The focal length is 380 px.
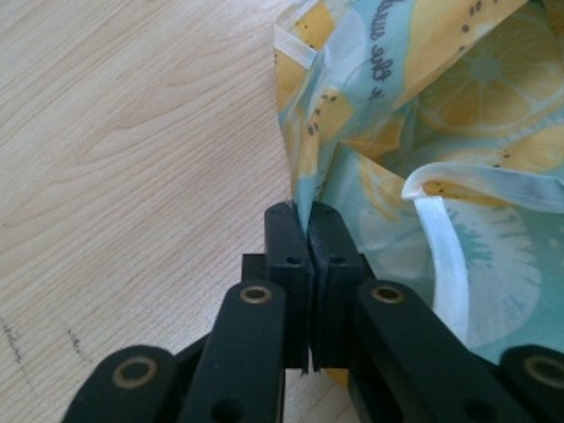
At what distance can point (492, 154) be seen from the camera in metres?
0.13

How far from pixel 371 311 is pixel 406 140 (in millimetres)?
79

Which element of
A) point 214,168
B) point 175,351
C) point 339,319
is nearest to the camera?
point 339,319

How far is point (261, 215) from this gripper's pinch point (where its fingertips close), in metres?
0.03

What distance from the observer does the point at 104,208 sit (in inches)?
6.01

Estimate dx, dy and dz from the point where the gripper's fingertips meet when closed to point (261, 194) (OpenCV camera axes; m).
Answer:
(-0.011, -0.014, 0.032)

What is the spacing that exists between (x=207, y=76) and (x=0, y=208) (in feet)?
0.35

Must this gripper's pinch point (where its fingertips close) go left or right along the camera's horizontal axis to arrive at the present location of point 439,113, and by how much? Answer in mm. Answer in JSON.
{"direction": "right", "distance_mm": 50}

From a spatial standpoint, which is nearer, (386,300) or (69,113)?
(386,300)

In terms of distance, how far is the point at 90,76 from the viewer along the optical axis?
178 mm

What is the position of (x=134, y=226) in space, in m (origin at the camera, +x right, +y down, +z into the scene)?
(-0.058, 0.006, 0.148)

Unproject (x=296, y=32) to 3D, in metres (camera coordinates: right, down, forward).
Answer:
(0.006, -0.077, 0.165)

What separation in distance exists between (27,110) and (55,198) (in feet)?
0.18

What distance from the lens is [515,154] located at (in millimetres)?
131

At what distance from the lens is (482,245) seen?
10.1 cm

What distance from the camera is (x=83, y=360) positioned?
0.13m

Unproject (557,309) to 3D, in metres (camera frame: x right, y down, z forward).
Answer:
(0.065, 0.023, 0.094)

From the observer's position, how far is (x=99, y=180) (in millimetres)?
157

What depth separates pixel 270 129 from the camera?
0.15 m

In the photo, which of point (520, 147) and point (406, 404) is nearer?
point (406, 404)

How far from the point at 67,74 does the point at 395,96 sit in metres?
0.16

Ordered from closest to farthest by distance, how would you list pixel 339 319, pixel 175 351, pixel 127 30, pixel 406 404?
pixel 406 404 → pixel 339 319 → pixel 175 351 → pixel 127 30

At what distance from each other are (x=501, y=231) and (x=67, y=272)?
150 millimetres

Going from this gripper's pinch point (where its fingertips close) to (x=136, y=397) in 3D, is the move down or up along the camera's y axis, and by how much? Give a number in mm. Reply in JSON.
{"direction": "down", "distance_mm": 18}

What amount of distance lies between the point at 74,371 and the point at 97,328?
0.053 feet

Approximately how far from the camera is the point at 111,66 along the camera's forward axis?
17.9 centimetres
